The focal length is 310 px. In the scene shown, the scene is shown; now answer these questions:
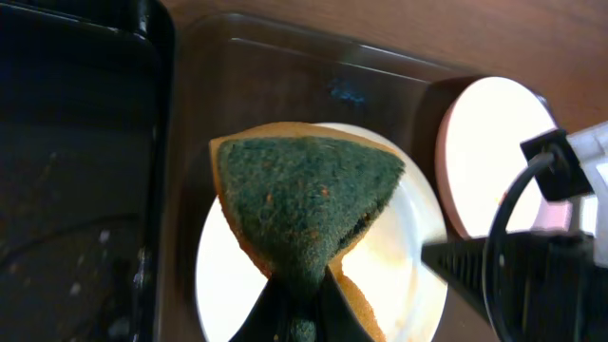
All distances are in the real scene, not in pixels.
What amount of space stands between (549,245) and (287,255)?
16.8 cm

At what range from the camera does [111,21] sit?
183mm

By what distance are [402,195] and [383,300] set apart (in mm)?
86

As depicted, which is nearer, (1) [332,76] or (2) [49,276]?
(2) [49,276]

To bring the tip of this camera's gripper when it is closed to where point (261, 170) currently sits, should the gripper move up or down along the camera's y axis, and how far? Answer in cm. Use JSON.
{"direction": "up", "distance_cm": 3.4}

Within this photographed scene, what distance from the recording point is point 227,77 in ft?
0.71

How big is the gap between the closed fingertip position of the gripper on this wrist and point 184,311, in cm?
12.6

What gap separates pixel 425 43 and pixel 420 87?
0.169 feet

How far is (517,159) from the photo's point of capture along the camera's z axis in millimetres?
337

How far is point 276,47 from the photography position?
236 mm

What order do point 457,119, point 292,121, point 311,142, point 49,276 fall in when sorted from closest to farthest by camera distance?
point 311,142 < point 49,276 < point 292,121 < point 457,119

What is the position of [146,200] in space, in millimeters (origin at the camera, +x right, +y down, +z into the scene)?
(-95, 17, 184)

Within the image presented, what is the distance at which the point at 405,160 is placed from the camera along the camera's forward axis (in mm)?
266

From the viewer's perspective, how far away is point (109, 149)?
0.18 meters

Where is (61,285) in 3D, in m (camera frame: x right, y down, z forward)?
(-0.130, 0.061, 0.163)

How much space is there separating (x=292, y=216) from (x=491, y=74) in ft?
1.20

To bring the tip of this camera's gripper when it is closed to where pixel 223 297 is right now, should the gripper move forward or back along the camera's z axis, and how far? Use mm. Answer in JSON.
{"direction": "forward", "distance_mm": 99}

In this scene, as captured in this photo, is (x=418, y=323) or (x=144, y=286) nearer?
(x=144, y=286)

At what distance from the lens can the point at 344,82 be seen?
0.26 metres

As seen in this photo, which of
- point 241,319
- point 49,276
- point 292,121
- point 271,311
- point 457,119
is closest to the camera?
point 271,311

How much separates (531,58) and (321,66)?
31.5 centimetres

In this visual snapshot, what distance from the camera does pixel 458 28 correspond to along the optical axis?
33.6 cm

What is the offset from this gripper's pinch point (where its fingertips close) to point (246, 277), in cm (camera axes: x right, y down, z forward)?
(-3.7, 3.6, 10.6)

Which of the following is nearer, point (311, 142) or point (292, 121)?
point (311, 142)

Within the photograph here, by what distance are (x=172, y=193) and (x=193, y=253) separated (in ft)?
0.13

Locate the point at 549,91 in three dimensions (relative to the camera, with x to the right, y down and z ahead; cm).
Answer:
(31.8, -10.4, 39.6)

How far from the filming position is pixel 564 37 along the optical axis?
0.43 m
